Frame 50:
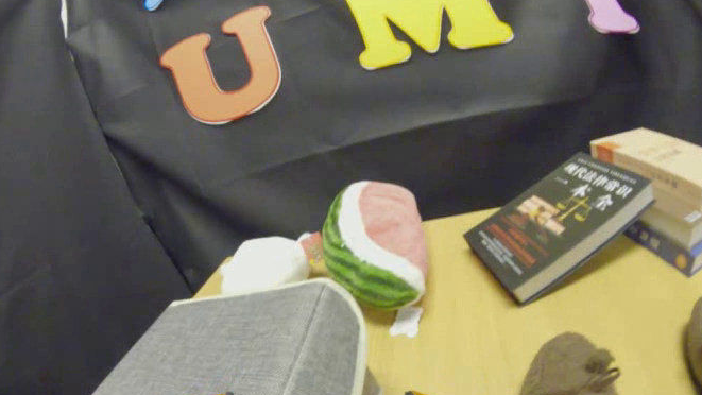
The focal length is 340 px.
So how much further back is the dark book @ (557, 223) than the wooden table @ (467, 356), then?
The front-to-back separation from the wooden table @ (467, 356) back to the dark book @ (557, 223) is 8.0cm.
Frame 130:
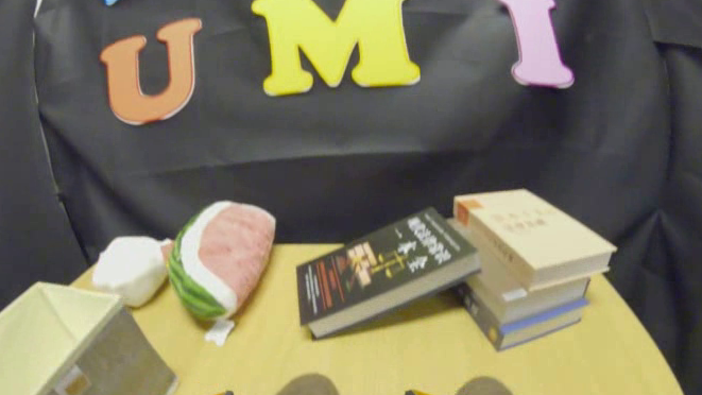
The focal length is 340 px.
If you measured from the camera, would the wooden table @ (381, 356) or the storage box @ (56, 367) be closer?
From the camera's viewpoint, the closer of the wooden table @ (381, 356) and the storage box @ (56, 367) is the storage box.
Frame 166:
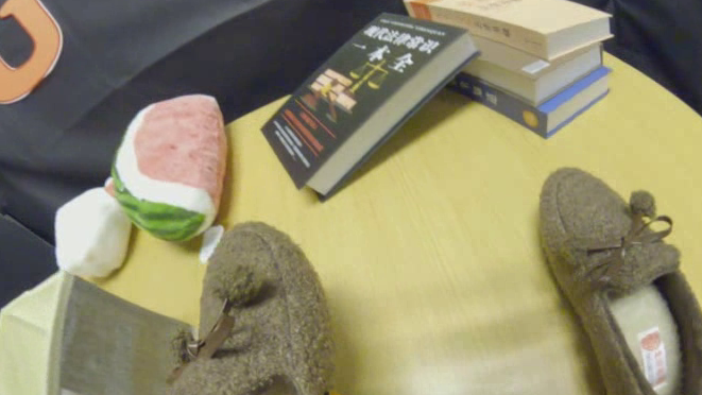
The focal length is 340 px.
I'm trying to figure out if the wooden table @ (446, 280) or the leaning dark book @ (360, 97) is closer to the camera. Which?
Between the wooden table @ (446, 280) and the leaning dark book @ (360, 97), the lens is nearest to the wooden table.
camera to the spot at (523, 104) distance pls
The spot at (523, 104) is at a depth of 32.7cm.
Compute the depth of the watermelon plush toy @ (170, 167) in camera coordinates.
The distance between the lens and the watermelon plush toy @ (170, 167) is 35.8cm.
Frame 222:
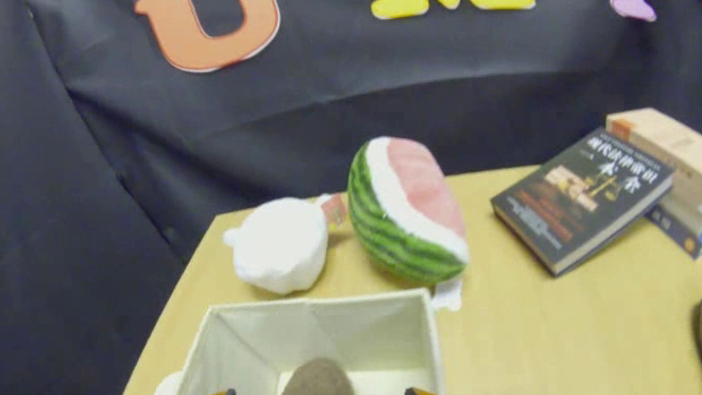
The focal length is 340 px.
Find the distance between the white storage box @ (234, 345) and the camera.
The estimated depth of the white storage box @ (234, 345) from the camera is 27.7cm.
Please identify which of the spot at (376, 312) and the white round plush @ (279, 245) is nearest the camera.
Of the spot at (376, 312) and the white round plush @ (279, 245), the camera is closer to the spot at (376, 312).
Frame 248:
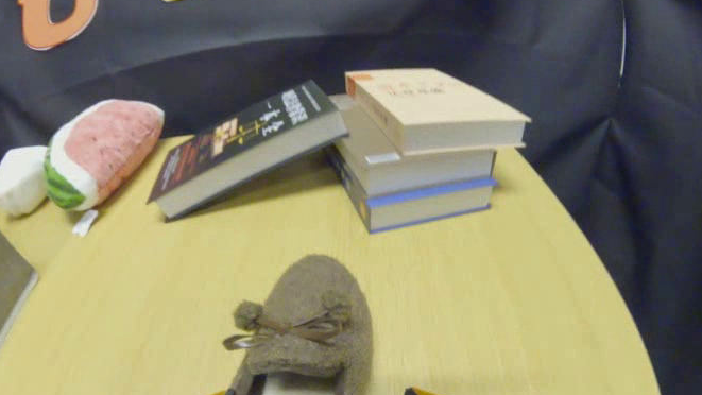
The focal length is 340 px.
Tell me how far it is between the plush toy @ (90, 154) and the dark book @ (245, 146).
Between the plush toy @ (90, 154) and the dark book @ (245, 146), the distance is 25.9cm.
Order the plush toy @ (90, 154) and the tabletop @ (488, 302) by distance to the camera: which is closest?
For the plush toy @ (90, 154) versus the tabletop @ (488, 302), closer to the camera is the tabletop.
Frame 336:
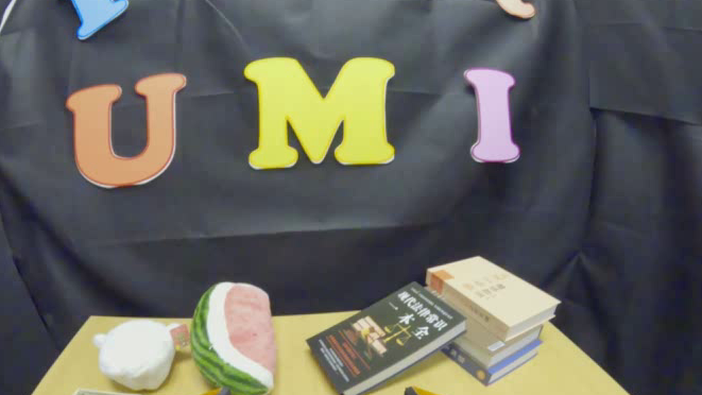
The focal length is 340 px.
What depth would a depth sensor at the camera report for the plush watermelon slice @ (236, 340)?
The plush watermelon slice @ (236, 340) has a depth from the camera of 47.0cm.
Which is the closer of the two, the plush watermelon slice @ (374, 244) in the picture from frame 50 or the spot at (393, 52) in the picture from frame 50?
Out of the plush watermelon slice @ (374, 244) in the picture from frame 50 and the spot at (393, 52) in the picture from frame 50, closest to the camera is the plush watermelon slice @ (374, 244) in the picture from frame 50.
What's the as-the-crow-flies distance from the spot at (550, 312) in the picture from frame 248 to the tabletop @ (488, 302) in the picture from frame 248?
Between the spot at (550, 312) in the picture from frame 248 and the tabletop @ (488, 302) in the picture from frame 248, the distance is 6.0cm.
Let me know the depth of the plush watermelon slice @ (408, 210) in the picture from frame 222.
The range from the camera to the plush watermelon slice @ (408, 210) in the picture from frame 222 is 40.0cm.
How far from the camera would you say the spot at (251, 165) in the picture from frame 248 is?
By my estimate, the spot at (251, 165) in the picture from frame 248 is 37.8cm from the camera.
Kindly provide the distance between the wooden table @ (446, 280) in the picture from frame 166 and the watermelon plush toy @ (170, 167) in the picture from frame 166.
As the crow flies, the wooden table @ (446, 280) in the picture from frame 166 to the watermelon plush toy @ (170, 167) in the picture from frame 166 is 32.4cm.
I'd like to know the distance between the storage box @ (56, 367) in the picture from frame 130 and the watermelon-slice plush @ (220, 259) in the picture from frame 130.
The segment joining the storage box @ (56, 367) in the picture from frame 130 and the watermelon-slice plush @ (220, 259) in the picture from frame 130 has a length of 31.4cm.
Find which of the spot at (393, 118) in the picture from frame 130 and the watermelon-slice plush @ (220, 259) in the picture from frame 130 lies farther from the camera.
From the camera's viewpoint, the farther of the spot at (393, 118) in the picture from frame 130 and the watermelon-slice plush @ (220, 259) in the picture from frame 130 is the spot at (393, 118) in the picture from frame 130.
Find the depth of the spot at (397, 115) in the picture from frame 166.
The distance from the camera to the spot at (397, 115) in the picture from frame 166 comes out to 33.8cm.
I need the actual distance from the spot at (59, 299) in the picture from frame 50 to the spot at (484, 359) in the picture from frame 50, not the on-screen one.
The spot at (484, 359) in the picture from frame 50 lies at a distance from the spot at (59, 299) in the picture from frame 50 of about 92.2cm.
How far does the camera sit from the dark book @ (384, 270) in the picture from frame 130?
By my estimate, the dark book @ (384, 270) in the picture from frame 130 is 45.8cm from the camera.
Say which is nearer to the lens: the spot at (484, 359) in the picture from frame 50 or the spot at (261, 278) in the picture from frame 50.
Of the two, the spot at (484, 359) in the picture from frame 50 and the spot at (261, 278) in the picture from frame 50, the one nearest the camera is the spot at (484, 359) in the picture from frame 50.
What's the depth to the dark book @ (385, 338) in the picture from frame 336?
In camera coordinates, the dark book @ (385, 338) in the picture from frame 336 has a depth of 54.6cm.
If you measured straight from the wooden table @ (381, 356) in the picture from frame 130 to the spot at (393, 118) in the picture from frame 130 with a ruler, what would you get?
The direct distance between the wooden table @ (381, 356) in the picture from frame 130 and the spot at (393, 118) in the picture from frame 130 works out to 54.1cm.
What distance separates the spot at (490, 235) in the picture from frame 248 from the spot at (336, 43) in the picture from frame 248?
A straight line from the spot at (490, 235) in the picture from frame 248 to the spot at (336, 43) in the picture from frame 248 would be 52.7cm long.
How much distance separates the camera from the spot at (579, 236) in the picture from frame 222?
The depth at the spot at (579, 236) in the picture from frame 222 is 37.0cm.
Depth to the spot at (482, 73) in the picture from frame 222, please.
The camera is separated from the spot at (482, 73) in the picture from frame 222 by 62.3cm.
